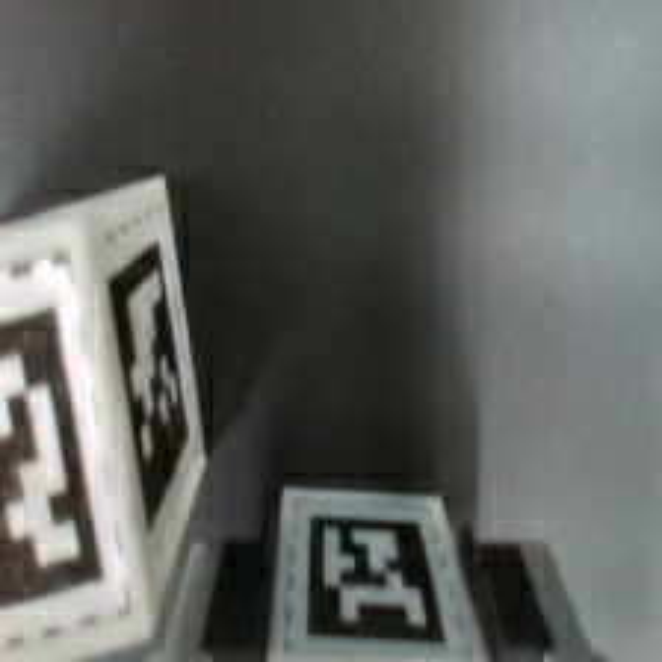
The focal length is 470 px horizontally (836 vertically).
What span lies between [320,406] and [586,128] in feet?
0.184

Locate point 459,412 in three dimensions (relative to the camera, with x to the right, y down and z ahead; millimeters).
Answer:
(24, 9, 90)

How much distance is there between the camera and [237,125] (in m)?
0.081

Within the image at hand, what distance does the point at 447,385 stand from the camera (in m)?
0.089

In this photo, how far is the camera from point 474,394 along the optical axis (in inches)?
3.53

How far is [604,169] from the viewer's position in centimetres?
8.5

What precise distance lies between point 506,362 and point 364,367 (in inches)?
1.07

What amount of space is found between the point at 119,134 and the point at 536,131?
73 mm

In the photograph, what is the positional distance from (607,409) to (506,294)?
25 mm

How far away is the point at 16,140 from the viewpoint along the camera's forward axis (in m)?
0.079

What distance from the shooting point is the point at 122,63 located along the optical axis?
0.257 feet

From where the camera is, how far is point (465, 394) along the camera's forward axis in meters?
0.090

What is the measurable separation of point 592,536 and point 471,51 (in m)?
0.060

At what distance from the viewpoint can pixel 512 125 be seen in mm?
83

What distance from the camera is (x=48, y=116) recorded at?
7.9 centimetres

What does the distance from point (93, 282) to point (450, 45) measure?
60 mm

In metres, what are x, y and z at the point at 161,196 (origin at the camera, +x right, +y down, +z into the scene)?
(-0.029, -0.012, 0.077)

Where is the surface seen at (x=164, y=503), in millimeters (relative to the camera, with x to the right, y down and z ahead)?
(-24, 14, 66)
